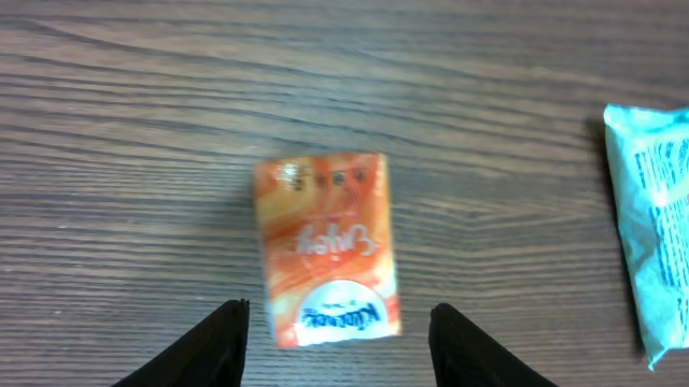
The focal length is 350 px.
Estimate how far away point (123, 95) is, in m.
0.149
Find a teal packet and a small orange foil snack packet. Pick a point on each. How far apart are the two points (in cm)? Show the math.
Teal packet: pixel (647, 133), depth ~ 15.5 cm
Small orange foil snack packet: pixel (321, 194), depth ~ 13.5 cm
Gap in the image plane ~ 14.7 cm
Depth gap = 15.5 - 13.5 = 2.0 cm
Straight-line distance = sqrt(gap in the image plane**2 + depth gap**2) = sqrt(14.7**2 + 2.0**2) = 14.8 cm
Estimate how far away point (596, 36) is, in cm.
17.2
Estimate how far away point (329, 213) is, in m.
0.135
